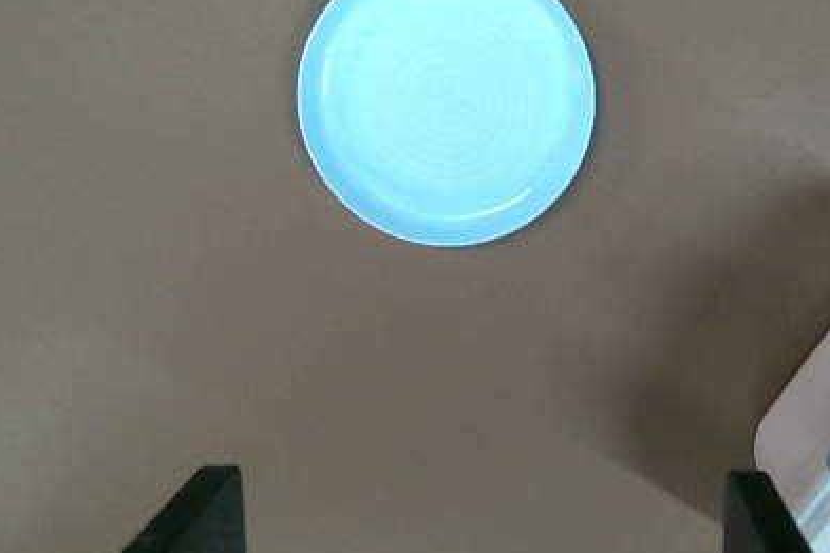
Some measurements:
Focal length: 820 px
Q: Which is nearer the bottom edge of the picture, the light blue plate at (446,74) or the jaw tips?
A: The jaw tips are closer to the bottom edge than the light blue plate at (446,74).
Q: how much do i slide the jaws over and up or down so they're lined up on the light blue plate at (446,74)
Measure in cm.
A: Shift it 4.6cm left and 11.3cm up.
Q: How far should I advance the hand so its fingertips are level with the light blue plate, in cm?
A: 36.8cm more.
